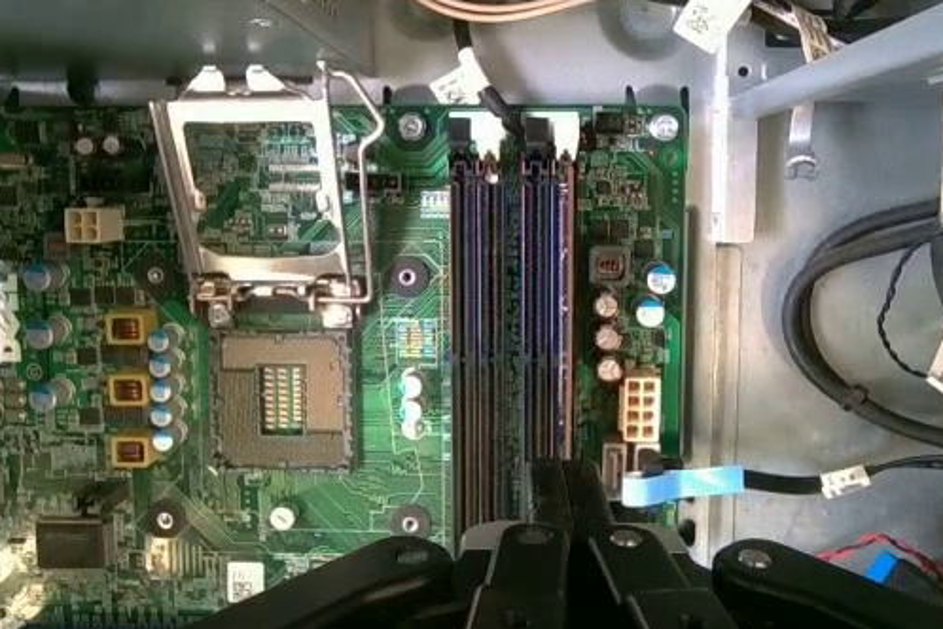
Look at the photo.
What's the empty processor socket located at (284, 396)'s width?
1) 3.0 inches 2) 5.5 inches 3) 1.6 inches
3)
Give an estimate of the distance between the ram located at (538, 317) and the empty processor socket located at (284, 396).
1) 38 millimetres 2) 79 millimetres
2)
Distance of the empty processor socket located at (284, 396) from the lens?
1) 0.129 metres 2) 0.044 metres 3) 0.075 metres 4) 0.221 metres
4)
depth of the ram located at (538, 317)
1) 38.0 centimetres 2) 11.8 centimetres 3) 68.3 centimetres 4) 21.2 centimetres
4)
